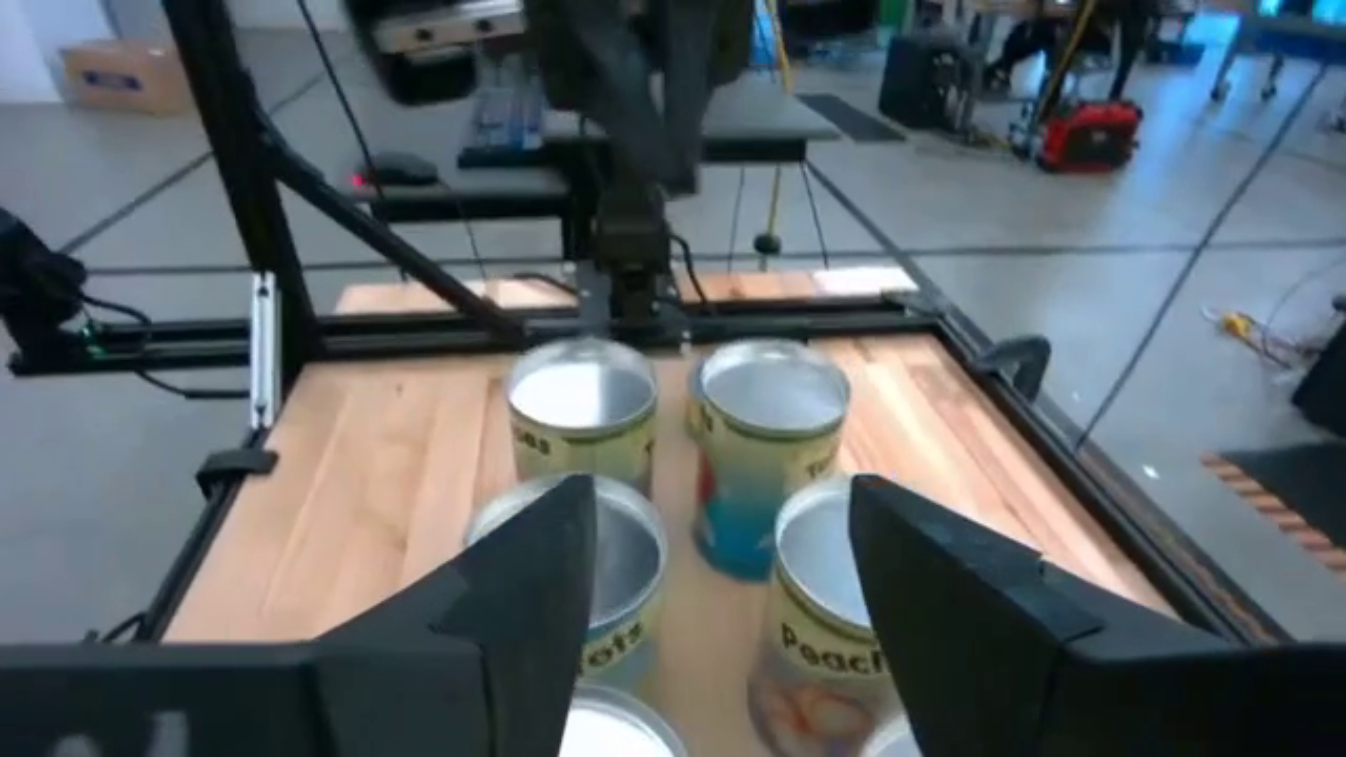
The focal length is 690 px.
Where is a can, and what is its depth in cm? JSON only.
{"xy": [772, 387], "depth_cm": 31.0}
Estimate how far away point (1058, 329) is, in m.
2.60
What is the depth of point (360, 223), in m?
0.67
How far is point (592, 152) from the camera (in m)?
1.03
